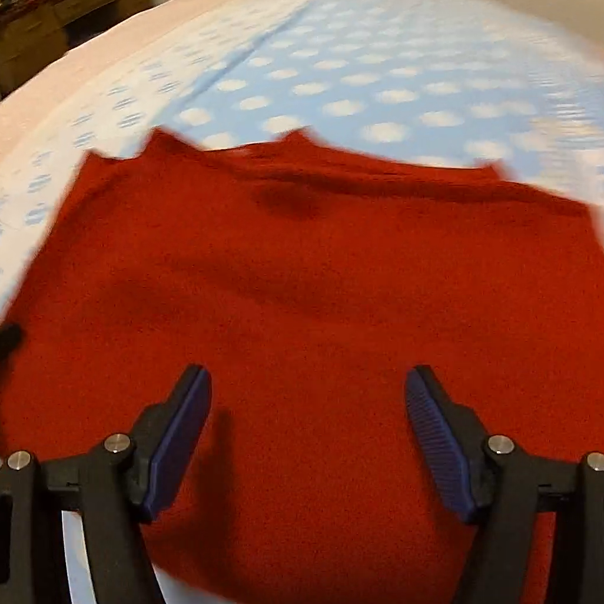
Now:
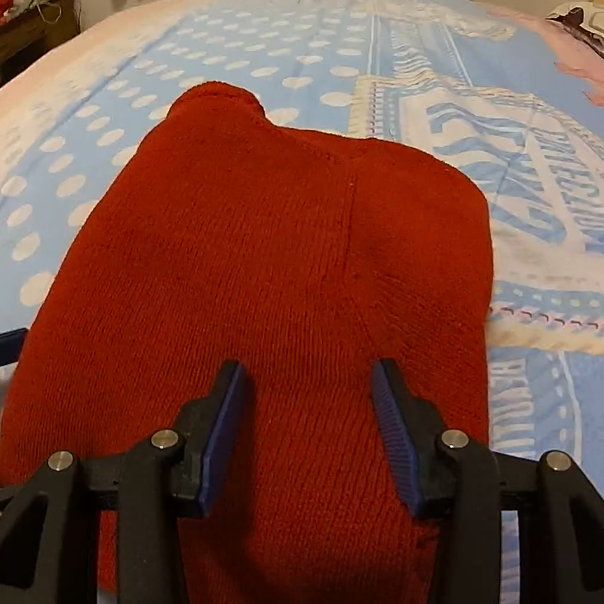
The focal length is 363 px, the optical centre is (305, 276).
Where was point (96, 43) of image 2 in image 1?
[199, 12]
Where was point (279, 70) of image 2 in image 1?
[451, 90]
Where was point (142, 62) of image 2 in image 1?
[277, 42]
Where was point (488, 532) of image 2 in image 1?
on the gripper
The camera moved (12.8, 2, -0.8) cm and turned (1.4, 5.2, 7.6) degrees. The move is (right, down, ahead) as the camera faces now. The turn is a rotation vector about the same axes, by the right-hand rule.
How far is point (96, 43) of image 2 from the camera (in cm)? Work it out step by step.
Match in image 1: (199, 12)
Lens distortion: too large to triangulate
Estimated depth ≈ 61.9 cm
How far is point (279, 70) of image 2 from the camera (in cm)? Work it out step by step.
Match in image 1: (451, 90)
Lens distortion: too large to triangulate
Estimated depth ≈ 35.8 cm
